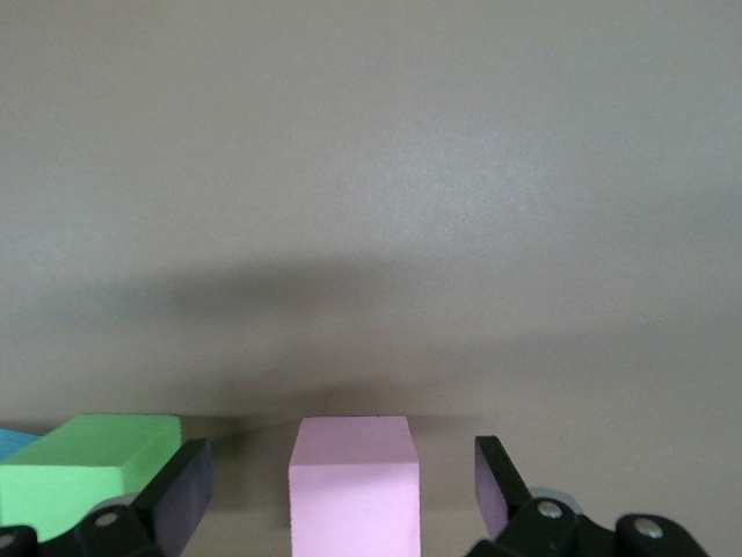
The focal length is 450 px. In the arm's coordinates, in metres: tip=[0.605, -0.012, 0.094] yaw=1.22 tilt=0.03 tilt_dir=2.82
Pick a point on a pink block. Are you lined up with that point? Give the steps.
Pink block: at (354, 476)
Going straight down, the gripper lands at: (353, 367)
Error right in the picture ~ 0.001 m
Error up in the picture ~ -0.036 m
Picture right, in the arm's axes = (cos(yaw), sin(yaw)) = (cos(1.22), sin(1.22)) = (0.344, 0.939)
Picture up, in the arm's axes = (-sin(yaw), cos(yaw)) = (-0.939, 0.344)
Move = error right * picture right + error up * picture up = 0.001 * (0.344, 0.939) + (-0.036) * (-0.939, 0.344) = (0.034, -0.011) m
New position = tip + move = (0.605, -0.012) + (0.034, -0.011) = (0.639, -0.023) m
Distance to move = sqrt(0.034**2 + (-0.011)**2) = 0.036 m
Lined up (within 0.02 m)? 0.036 >= 0.02, so no
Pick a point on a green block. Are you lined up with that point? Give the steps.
Green block: at (94, 465)
Going straight down, the gripper lands at: (353, 367)
Error right in the picture ~ -0.120 m
Error up in the picture ~ -0.029 m
Picture right, in the arm's axes = (cos(yaw), sin(yaw)) = (cos(1.22), sin(1.22)) = (0.344, 0.939)
Picture up, in the arm's axes = (-sin(yaw), cos(yaw)) = (-0.939, 0.344)
Move = error right * picture right + error up * picture up = -0.120 * (0.344, 0.939) + (-0.029) * (-0.939, 0.344) = (-0.014, -0.123) m
New position = tip + move = (0.605, -0.012) + (-0.014, -0.123) = (0.591, -0.135) m
Distance to move = sqrt((-0.014)**2 + (-0.123)**2) = 0.124 m
Lined up (within 0.02 m)? 0.124 >= 0.02, so no
